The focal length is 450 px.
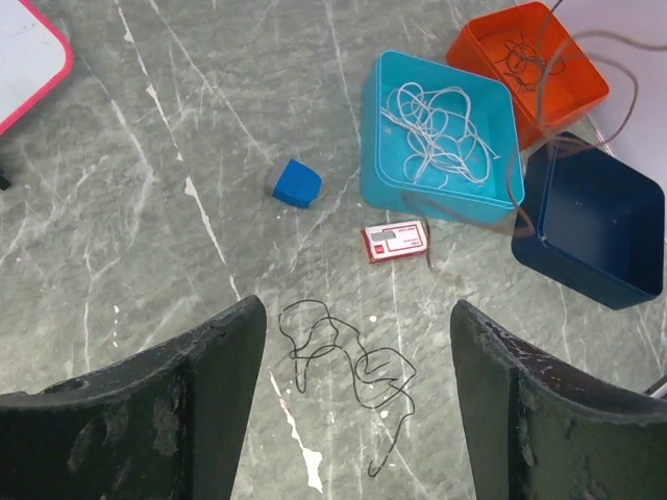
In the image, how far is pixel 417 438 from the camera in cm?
43.5

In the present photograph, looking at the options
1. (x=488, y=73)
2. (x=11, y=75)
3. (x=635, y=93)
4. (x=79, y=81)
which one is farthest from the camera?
(x=635, y=93)

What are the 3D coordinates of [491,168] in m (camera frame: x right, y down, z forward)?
(0.208, -0.107, 0.574)

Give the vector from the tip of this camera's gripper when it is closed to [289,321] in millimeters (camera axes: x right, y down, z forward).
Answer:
(-50, 51, 297)

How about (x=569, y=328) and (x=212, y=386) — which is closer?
(x=212, y=386)

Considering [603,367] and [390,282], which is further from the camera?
[603,367]

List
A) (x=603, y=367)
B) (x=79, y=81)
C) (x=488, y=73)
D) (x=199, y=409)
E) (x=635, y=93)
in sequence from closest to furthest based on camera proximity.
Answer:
(x=199, y=409) < (x=79, y=81) < (x=603, y=367) < (x=488, y=73) < (x=635, y=93)

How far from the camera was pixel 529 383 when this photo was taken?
2.91 inches

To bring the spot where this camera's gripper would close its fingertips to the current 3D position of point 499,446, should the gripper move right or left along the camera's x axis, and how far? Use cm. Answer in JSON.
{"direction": "right", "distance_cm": 2.5}

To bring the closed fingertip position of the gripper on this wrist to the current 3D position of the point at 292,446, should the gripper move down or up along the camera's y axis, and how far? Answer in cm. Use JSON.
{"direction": "down", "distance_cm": 15.8}

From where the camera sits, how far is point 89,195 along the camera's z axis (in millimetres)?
442

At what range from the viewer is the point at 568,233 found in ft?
1.903

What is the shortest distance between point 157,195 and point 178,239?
0.050m

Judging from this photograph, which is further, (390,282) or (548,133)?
(548,133)

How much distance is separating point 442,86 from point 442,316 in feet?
0.982

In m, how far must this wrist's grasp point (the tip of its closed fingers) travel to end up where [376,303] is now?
0.331

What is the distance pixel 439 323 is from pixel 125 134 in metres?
0.380

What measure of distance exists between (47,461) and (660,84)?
0.811 m

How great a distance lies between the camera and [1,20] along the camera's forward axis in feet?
1.304

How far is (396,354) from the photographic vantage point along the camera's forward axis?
1.510 ft

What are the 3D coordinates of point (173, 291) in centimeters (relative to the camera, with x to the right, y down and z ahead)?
(-14.6, 3.8, 42.9)

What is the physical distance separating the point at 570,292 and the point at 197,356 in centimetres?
56.0

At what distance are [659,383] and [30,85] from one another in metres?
0.757

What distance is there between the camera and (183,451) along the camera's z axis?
90 mm

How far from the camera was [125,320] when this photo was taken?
410mm

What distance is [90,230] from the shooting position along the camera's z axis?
1.412ft

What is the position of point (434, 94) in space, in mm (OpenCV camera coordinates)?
(134, -206, 586)
